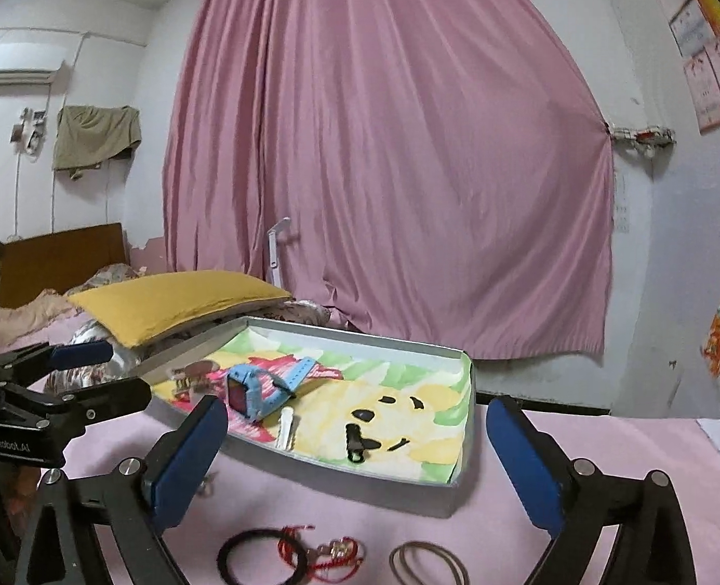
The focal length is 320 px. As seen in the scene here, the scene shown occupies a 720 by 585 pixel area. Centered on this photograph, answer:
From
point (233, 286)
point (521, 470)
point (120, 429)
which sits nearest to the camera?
point (521, 470)

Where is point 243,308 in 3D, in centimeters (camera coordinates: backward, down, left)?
(-87.3, 4.5, 33.4)

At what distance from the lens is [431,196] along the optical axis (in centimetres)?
125.0

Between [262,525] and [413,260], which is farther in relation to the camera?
[413,260]

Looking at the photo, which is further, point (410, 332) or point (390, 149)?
point (410, 332)

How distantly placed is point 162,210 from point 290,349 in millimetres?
1959

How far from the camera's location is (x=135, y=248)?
7.124ft

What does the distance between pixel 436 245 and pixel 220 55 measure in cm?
168.8

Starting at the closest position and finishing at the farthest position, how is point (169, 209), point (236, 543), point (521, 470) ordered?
point (521, 470)
point (236, 543)
point (169, 209)

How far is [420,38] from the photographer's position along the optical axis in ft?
3.535

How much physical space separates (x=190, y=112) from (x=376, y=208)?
54.28 inches

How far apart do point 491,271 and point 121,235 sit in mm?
2748

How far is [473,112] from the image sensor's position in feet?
3.602

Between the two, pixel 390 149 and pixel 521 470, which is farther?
pixel 390 149

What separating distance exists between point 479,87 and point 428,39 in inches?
13.27

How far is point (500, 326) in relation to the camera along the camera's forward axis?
127.7cm

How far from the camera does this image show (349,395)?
0.340m

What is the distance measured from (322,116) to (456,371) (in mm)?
1364

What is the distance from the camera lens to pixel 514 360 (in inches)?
51.50

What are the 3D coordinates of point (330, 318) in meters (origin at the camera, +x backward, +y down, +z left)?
(-1.304, 0.107, 0.120)

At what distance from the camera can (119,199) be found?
207.9cm

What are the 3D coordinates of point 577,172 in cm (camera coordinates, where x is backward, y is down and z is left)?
(-100.6, -49.8, -87.8)

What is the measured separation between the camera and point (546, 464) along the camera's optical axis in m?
0.063
